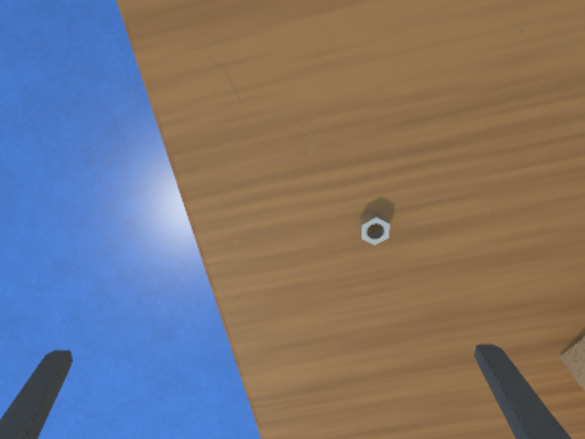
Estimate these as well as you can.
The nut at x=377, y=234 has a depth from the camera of 18.8 centimeters.
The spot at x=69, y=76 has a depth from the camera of 83.0 centimeters.
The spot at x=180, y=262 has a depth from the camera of 100.3 centimeters.
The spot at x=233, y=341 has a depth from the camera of 21.0 centimeters.
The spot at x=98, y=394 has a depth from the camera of 115.0 centimeters.
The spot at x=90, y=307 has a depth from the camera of 104.2 centimeters.
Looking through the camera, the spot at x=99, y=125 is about 87.0 centimeters away.
